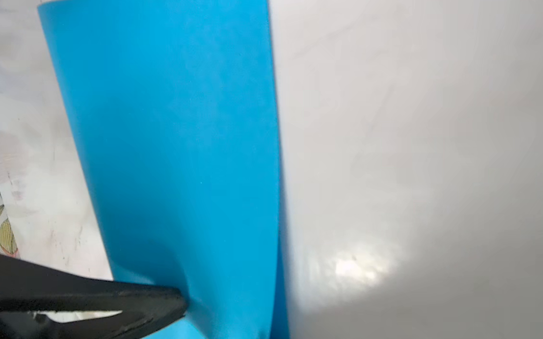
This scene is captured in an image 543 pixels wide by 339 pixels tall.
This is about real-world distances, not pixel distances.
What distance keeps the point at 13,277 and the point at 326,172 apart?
110 millimetres

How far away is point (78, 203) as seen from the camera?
203 mm

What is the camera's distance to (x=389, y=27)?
0.051 meters

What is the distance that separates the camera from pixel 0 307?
0.100m

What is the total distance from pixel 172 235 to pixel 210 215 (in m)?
0.027

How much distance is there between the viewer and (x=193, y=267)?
11.0 centimetres

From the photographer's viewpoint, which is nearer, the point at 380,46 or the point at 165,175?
the point at 380,46

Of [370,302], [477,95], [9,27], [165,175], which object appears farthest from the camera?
[9,27]

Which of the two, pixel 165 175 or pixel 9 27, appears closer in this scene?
pixel 165 175

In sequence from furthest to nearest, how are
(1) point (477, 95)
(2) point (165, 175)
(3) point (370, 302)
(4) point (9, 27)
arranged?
1. (4) point (9, 27)
2. (2) point (165, 175)
3. (3) point (370, 302)
4. (1) point (477, 95)

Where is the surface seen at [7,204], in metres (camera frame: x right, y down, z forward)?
(-0.414, 0.052, 0.490)

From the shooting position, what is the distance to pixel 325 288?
0.075 m

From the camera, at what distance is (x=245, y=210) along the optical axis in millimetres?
85

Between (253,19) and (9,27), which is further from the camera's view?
(9,27)

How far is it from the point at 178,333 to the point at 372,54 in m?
0.130

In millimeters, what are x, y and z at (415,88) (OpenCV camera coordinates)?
(22, -12, 51)

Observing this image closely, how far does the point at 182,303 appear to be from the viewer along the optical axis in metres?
0.121

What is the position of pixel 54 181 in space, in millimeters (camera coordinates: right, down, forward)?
(-162, 8, 235)

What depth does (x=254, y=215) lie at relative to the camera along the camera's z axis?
0.083m

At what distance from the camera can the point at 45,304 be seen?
104mm

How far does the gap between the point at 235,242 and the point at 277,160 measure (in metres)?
0.030
